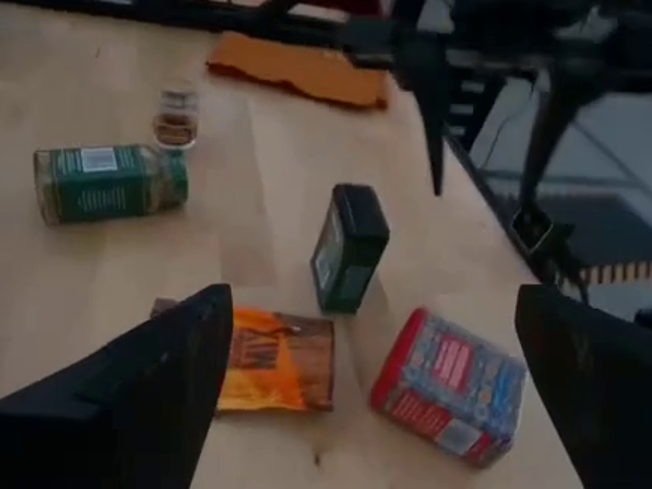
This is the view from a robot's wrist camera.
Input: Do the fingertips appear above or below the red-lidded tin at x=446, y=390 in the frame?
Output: above
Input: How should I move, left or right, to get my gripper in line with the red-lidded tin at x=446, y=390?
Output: right
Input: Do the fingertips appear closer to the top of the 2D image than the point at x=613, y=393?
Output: yes
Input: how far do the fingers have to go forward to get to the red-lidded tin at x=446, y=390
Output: 13.9 cm
